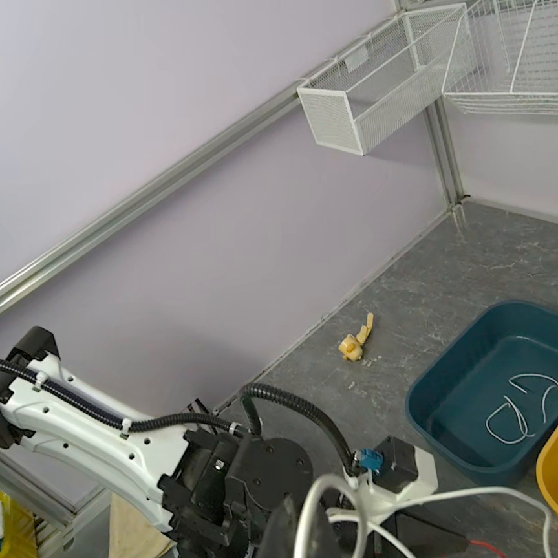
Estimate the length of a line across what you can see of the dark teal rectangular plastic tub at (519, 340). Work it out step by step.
True size ≈ 24.0 cm
Opposite edges: (447, 459), (554, 312)
Size in the image = √((554 − 447)² + (459 − 312)²) = 182 px
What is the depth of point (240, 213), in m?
0.80
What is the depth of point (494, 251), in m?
0.82
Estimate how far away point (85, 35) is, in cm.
60.2
